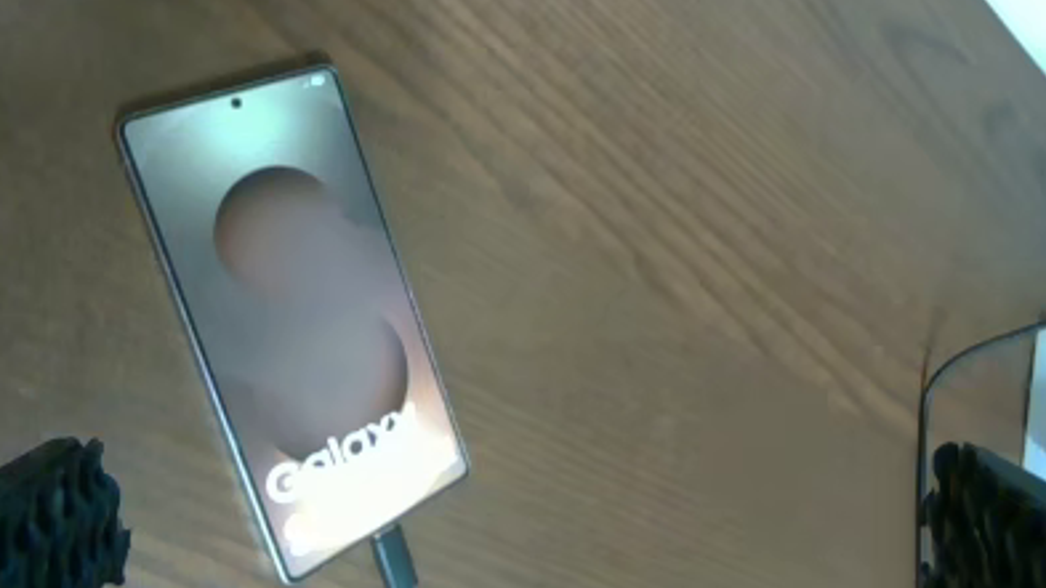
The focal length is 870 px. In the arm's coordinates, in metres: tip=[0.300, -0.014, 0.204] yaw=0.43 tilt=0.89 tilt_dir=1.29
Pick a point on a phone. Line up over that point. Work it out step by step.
Phone: pixel (248, 174)
Where the gripper would land: (87, 387)
Gap right in the image ≈ 0.041 m
Gap up in the image ≈ 0.069 m
Image right, in the arm's axes = (cos(yaw), sin(yaw)) = (cos(0.43), sin(0.43)) = (0.909, 0.417)
Image up, in the arm's axes = (-sin(yaw), cos(yaw)) = (-0.417, 0.909)
Move = gap right · image right + gap up · image up = 0.041 · (0.909, 0.417) + 0.069 · (-0.417, 0.909) = (0.008, 0.080) m
Goal = tip + move = (0.300, -0.014) + (0.008, 0.080) = (0.308, 0.066) m
Length of the move = √(0.008² + 0.080²) = 0.080 m
Lined up before moving (within 0.02 m)? 0.080 ≥ 0.02, so no
